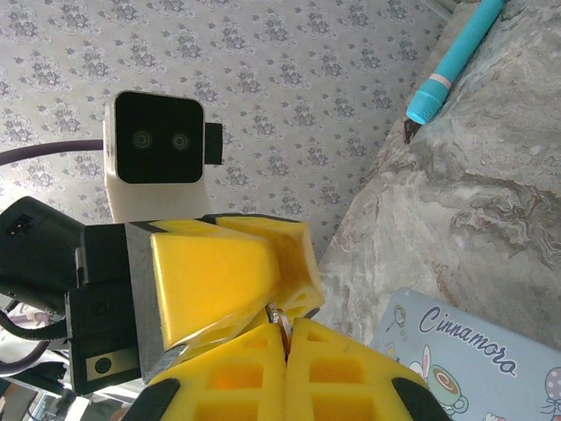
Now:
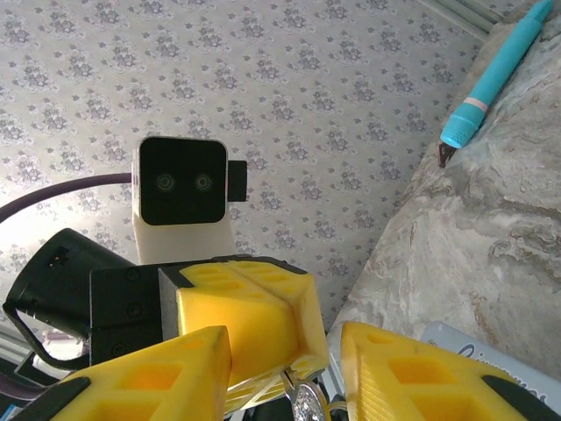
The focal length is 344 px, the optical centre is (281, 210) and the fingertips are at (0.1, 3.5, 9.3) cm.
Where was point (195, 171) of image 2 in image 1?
[172, 130]
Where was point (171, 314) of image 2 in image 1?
[143, 263]
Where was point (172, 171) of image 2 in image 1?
[149, 128]
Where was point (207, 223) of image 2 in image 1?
[184, 183]
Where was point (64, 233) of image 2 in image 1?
[25, 201]
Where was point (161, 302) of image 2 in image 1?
[130, 255]
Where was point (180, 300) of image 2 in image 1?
[154, 244]
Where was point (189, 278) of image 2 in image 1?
[164, 227]
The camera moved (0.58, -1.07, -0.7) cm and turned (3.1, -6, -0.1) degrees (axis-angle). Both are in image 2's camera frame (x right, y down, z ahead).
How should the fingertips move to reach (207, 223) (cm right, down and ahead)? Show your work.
In image 1: (184, 183)
Lens distortion: small
With the camera's turn undone = (184, 183) rotated by (-3.1, 6, 0.1) degrees = (222, 202)
Disparity in y = 202 - 223 = -21 px
Pixels from centre = 202 - 210 = -8 px
Depth = (focal length * move down - pixels from centre * move ahead) / disparity = (344 * (-1.07) - (-8) * (-0.7)) / (-21) = (-368.08 - 5.6) / (-21) = -373.68 / (-21) = 17.8 cm
Right of the camera = (x - centre x) * depth / focal length = (207 - 281) * 17.8 / 344 = -3.8 cm
Down from the camera = (y - centre y) * depth / focal length = (223 - 210) * 17.8 / 344 = 0.7 cm
Offset = (right, down, depth) - fingertips = (-3.8, 0.7, 17.8) - (0.1, 3.5, 9.3) = (-3.9, -2.8, 8.5) cm
Would the fingertips close on that exact spot? no
